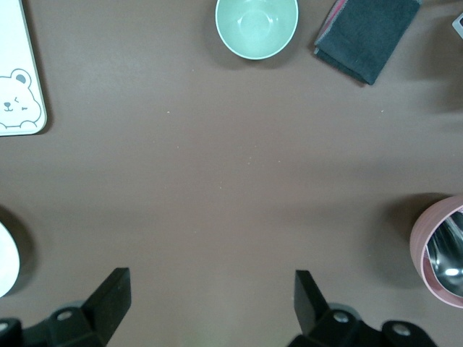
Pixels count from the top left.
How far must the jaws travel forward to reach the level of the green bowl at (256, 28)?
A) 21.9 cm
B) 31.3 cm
B) 31.3 cm
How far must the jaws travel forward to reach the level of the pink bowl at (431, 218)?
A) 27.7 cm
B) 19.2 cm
A) 27.7 cm
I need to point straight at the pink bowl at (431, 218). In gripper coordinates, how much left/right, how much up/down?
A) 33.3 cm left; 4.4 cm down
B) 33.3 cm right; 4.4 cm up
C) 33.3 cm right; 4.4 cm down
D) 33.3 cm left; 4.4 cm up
C) 33.3 cm right; 4.4 cm down
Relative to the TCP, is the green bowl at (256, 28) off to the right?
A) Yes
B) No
A) Yes
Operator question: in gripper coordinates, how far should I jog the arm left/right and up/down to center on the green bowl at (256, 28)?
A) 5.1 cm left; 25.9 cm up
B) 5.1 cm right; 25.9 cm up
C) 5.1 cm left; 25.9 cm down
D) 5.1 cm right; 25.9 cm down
B) 5.1 cm right; 25.9 cm up
